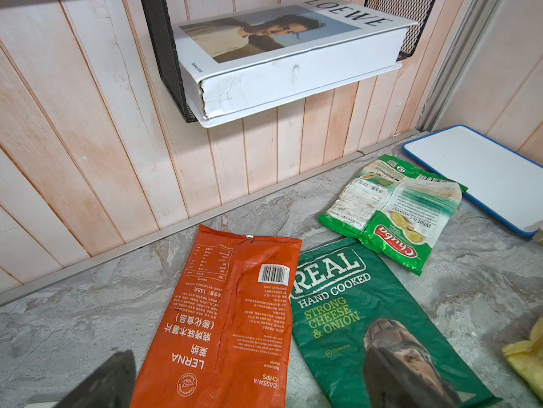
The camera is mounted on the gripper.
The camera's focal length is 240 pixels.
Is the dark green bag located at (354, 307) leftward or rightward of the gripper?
right

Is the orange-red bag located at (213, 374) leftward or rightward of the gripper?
left

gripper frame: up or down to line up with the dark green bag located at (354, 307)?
down

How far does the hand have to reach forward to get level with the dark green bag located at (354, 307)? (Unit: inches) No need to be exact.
8 in

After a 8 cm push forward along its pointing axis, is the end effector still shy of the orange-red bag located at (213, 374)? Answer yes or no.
yes

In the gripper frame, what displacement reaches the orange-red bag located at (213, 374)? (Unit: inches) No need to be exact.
left: 2 in, down: 9 in, forward: 5 in

